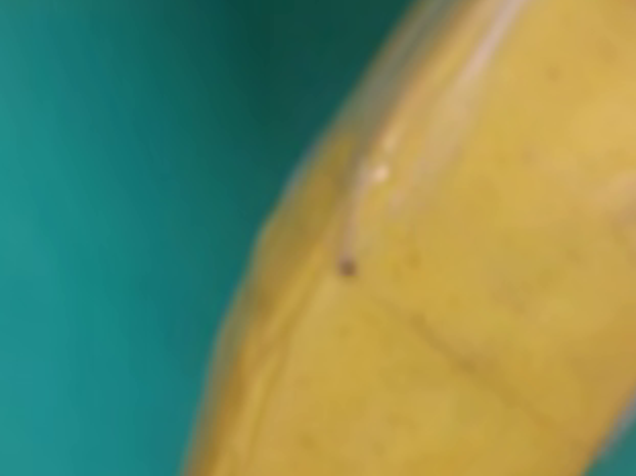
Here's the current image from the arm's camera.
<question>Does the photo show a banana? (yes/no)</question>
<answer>Yes</answer>
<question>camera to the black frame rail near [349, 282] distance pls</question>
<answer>Not in frame</answer>
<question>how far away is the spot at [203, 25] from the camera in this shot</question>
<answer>Around 9.9 in</answer>
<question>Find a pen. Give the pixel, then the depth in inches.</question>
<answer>Not in view</answer>
